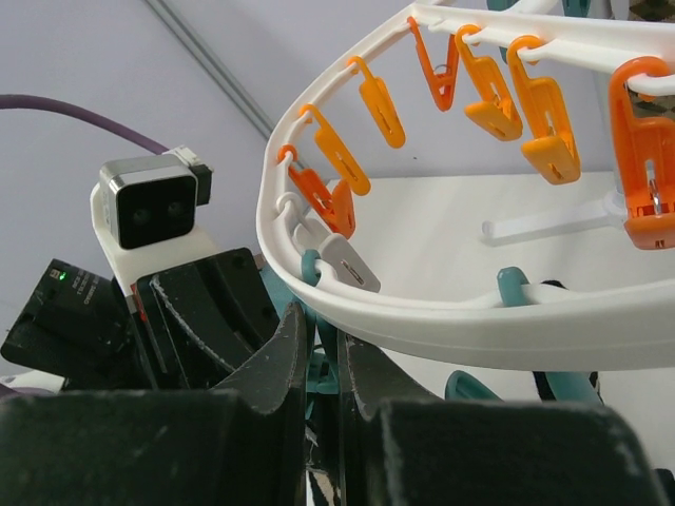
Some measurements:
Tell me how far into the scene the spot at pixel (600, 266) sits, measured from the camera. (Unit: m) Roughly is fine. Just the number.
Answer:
0.48
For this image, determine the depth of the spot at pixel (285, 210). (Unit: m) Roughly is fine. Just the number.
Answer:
0.17
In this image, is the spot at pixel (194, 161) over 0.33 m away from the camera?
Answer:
no
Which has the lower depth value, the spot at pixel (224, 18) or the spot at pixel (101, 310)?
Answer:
spot at pixel (101, 310)
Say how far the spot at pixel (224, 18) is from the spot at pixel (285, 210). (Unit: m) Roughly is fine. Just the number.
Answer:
0.70
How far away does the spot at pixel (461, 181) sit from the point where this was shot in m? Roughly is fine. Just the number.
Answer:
0.71
